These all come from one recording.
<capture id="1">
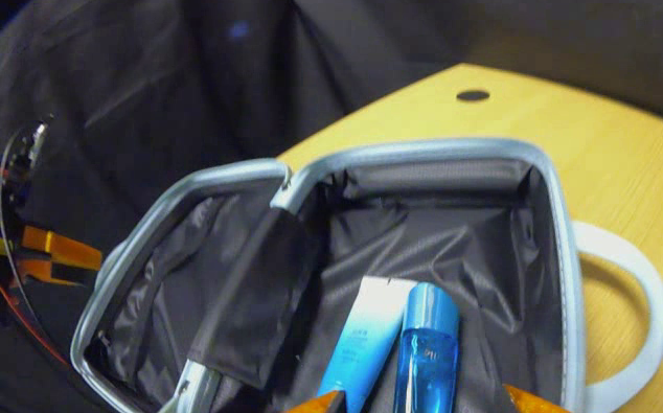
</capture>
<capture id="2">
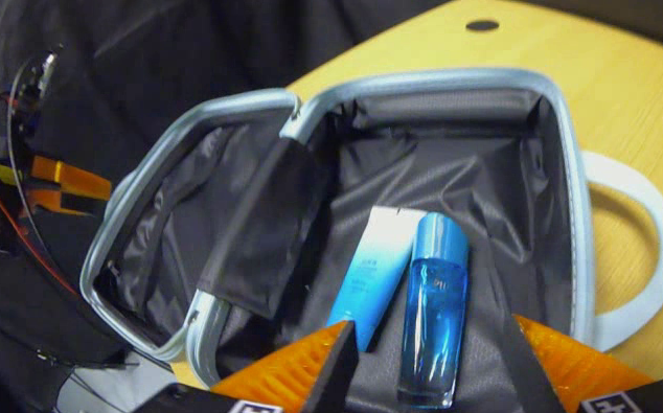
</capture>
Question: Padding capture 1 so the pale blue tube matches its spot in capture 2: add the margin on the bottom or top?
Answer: Bottom

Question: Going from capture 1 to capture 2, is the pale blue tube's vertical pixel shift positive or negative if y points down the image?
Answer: Negative

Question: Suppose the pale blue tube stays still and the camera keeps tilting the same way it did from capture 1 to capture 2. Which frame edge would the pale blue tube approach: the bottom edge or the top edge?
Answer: The top edge

